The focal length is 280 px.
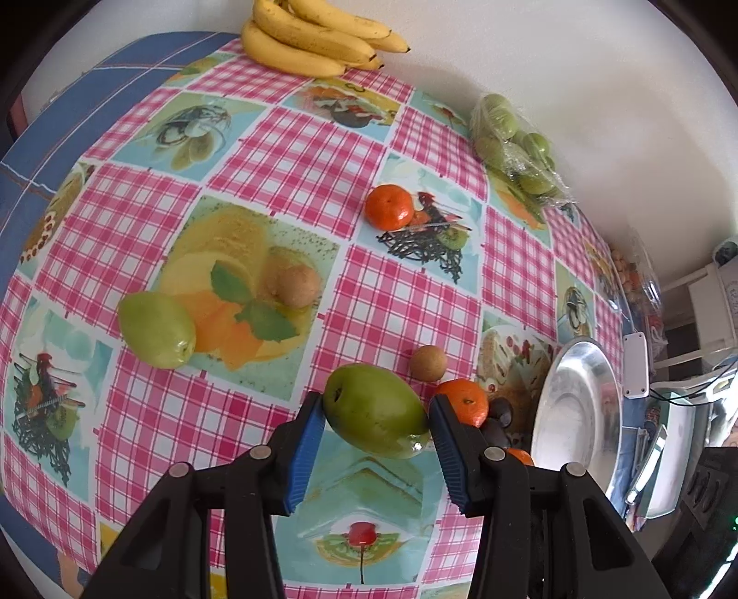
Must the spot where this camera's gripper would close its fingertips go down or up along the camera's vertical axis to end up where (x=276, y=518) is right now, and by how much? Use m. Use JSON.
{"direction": "down", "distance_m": 0.085}

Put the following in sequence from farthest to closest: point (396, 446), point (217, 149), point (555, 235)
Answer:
point (555, 235)
point (217, 149)
point (396, 446)

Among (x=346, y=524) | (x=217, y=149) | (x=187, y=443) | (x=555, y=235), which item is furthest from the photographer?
(x=555, y=235)

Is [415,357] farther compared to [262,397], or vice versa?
[415,357]

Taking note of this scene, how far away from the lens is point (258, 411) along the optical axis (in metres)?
0.15

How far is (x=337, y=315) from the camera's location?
18.7cm

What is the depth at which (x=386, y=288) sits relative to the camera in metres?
0.21

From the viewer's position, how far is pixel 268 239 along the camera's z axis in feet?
0.59

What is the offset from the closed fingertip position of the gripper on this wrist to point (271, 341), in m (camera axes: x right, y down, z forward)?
(-0.063, -0.024, 0.036)

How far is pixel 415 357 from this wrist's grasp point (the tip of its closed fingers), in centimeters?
6.3

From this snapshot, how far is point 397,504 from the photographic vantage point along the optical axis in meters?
0.17

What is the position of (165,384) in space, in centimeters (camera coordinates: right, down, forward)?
(-12.5, 3.6, 13.3)

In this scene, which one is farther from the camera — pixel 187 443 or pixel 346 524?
pixel 346 524

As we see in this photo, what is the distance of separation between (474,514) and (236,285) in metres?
0.17

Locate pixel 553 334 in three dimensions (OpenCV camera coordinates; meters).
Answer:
(0.204, 0.011, 0.276)

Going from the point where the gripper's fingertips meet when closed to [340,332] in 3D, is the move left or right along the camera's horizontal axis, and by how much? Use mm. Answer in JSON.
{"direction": "left", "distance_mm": 22}

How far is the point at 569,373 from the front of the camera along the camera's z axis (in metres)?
0.27

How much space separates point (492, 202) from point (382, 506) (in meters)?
0.32

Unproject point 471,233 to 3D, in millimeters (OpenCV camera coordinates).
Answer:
(96, -90, 258)

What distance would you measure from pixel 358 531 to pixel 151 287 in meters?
0.21

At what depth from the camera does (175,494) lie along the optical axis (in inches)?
2.00

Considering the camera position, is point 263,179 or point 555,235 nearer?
point 263,179

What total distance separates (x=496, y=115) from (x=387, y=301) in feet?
0.93

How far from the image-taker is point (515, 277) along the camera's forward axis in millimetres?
270

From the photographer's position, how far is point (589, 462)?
26.2 cm

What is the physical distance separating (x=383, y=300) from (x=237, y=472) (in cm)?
15.7

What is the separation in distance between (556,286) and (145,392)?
16.37 inches
